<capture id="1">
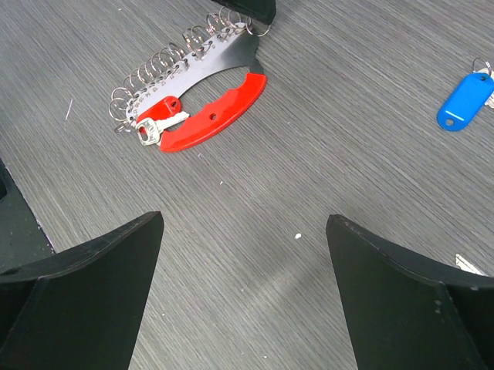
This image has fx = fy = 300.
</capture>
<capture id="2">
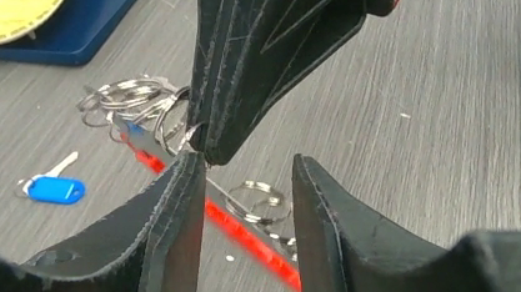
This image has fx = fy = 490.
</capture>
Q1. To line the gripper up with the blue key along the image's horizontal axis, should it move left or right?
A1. left

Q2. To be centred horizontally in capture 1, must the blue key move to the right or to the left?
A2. left

